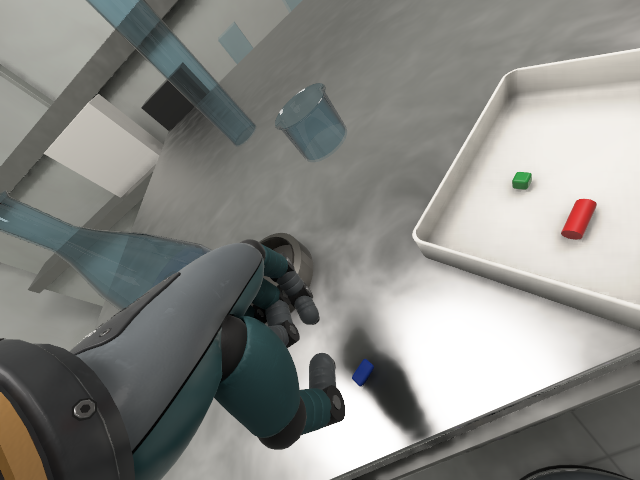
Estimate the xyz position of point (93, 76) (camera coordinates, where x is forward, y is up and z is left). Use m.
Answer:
(1.249, 0.778, 1.078)

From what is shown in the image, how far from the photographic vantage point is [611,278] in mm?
146

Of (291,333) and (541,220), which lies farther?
(541,220)

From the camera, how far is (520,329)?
0.520 ft

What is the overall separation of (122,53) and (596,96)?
67.01 inches

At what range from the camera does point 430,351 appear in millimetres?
179

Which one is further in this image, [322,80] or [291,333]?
[322,80]

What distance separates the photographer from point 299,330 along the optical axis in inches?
9.76

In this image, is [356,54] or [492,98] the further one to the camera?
[356,54]

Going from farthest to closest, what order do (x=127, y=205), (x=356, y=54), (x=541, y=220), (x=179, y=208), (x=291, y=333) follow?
(x=127, y=205) → (x=179, y=208) → (x=356, y=54) → (x=541, y=220) → (x=291, y=333)

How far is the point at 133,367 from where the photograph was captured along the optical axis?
0.211ft

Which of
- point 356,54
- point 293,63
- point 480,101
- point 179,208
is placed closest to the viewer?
point 480,101

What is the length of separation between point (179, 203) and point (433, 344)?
631 millimetres

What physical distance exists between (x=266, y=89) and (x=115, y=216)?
1.261m

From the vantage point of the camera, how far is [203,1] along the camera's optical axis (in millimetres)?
1206

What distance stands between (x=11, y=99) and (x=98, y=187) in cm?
64.2

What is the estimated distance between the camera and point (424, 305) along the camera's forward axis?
196 mm

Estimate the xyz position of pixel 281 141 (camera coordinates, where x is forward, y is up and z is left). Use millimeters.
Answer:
(486, 182, 71)

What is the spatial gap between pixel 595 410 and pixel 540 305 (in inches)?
33.85

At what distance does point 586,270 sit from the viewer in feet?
0.502

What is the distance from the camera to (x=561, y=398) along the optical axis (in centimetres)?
16.9

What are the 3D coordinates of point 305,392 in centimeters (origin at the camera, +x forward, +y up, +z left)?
(12.5, -7.3, 0.7)

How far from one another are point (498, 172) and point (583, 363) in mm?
143
